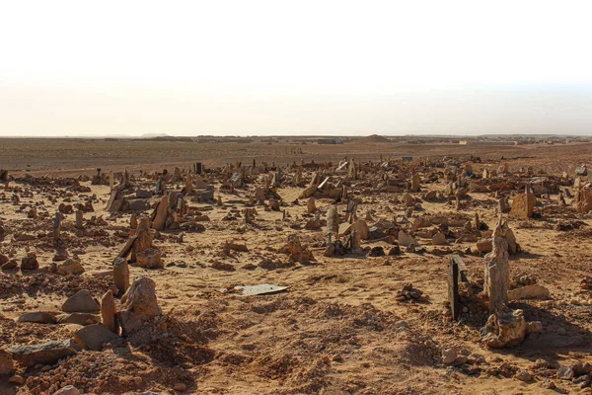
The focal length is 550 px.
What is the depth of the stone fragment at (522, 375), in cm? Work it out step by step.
Endpoints: (515, 373), (533, 379)
True size ~ 18.2 cm
Size in pixels = sqrt((533 - 515)**2 + (379 - 373)**2) = 19 px
Distance from the camera = focal length * true size / size in pixels = 550 * 18.2 / 19 = 526.8 cm
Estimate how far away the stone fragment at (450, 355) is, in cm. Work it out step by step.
Endpoints: (449, 347), (449, 364)
True size ~ 17.5 cm
Size in pixels = 364 - 347 = 17 px
Distance from the camera = focal length * true size / size in pixels = 550 * 17.5 / 17 = 566.2 cm
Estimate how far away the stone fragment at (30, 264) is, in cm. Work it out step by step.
Endpoints: (20, 264), (38, 264)
True size ~ 29.8 cm
Size in pixels = 38 - 20 = 18 px
Distance from the camera = focal length * true size / size in pixels = 550 * 29.8 / 18 = 910.6 cm
